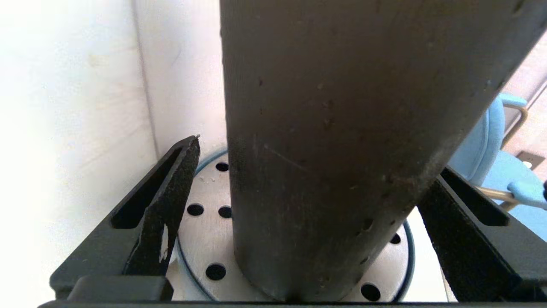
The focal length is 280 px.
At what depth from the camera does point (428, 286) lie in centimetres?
18.5
